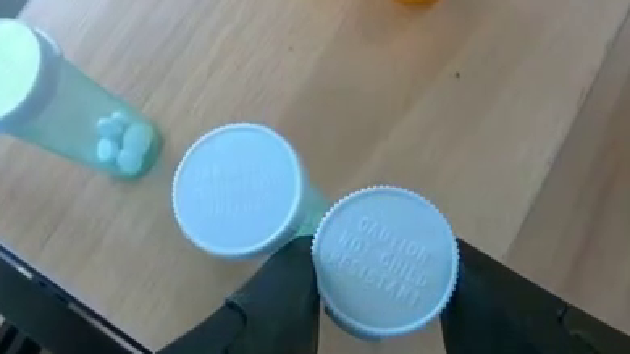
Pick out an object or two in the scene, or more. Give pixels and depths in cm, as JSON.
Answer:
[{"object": "white-capped green bottle", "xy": [383, 261], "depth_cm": 9.2}]

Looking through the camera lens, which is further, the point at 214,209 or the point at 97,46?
the point at 97,46

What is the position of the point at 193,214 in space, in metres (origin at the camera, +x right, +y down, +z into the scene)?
(-0.023, 0.007, 0.102)

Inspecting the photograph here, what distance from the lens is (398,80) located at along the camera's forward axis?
0.165 m

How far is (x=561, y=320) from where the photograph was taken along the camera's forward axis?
6.9 centimetres

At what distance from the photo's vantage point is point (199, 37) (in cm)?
18.3

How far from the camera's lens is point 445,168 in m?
0.155

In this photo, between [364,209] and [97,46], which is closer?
[364,209]

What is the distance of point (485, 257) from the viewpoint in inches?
3.70

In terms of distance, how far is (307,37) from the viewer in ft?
0.573

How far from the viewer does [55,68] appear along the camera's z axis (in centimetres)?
12.8

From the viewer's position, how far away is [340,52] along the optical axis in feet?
0.561

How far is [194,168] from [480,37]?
104 mm

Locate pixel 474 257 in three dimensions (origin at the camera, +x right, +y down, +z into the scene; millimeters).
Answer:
(29, 15, 93)

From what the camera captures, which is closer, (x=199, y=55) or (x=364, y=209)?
(x=364, y=209)

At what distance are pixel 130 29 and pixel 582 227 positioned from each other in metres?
0.244

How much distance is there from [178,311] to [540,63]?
0.134 m
